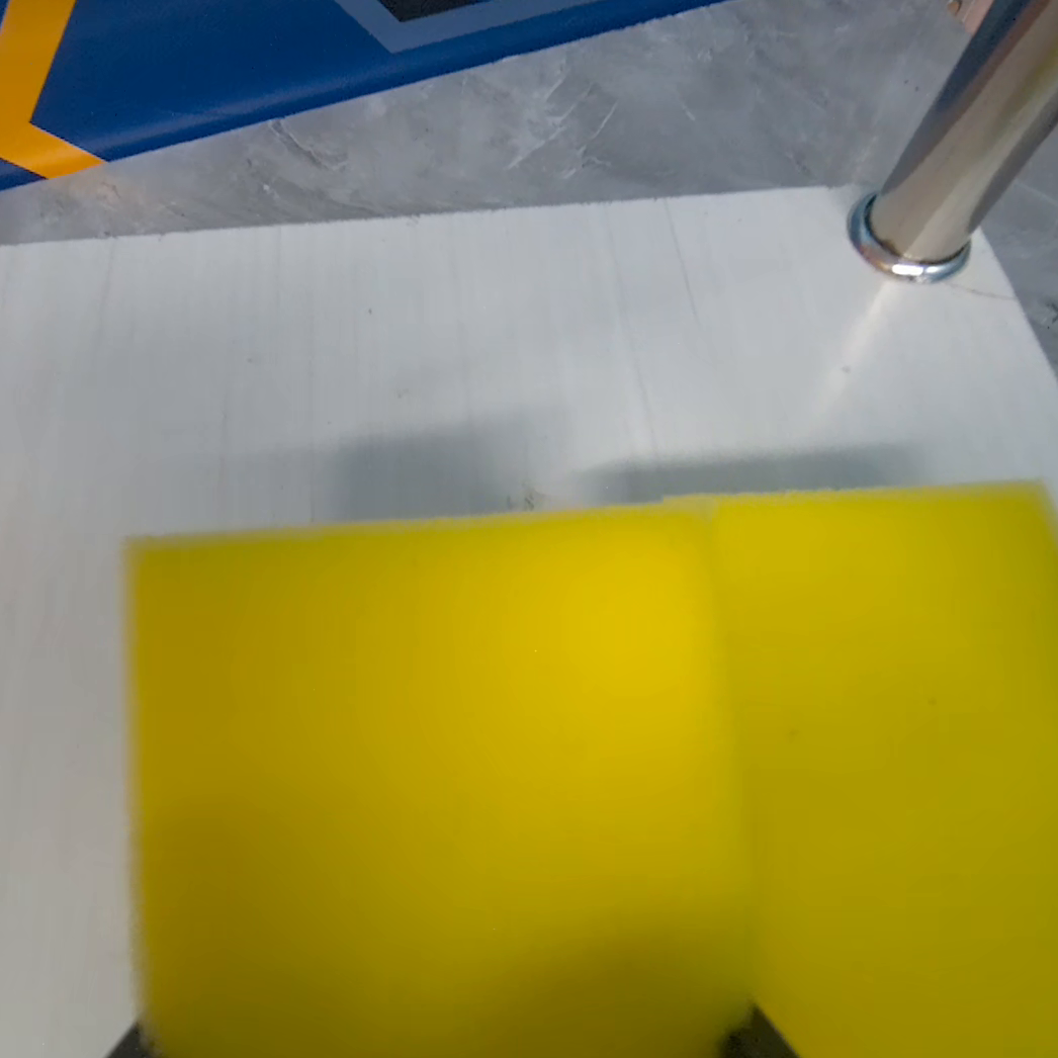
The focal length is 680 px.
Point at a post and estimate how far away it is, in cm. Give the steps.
Location: (987, 114)
Opposite edges: (945, 83), (1036, 150)
Span in pixels = sqrt((1036 - 945)**2 + (150 - 83)**2) = 113 px
Physical span ~ 2.4 cm
Distance = focal length * physical span / span in pixels = 680 * 2.4 / 113 = 14.4 cm
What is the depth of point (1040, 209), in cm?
27.7
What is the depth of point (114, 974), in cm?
11.8
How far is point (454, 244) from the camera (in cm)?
18.1
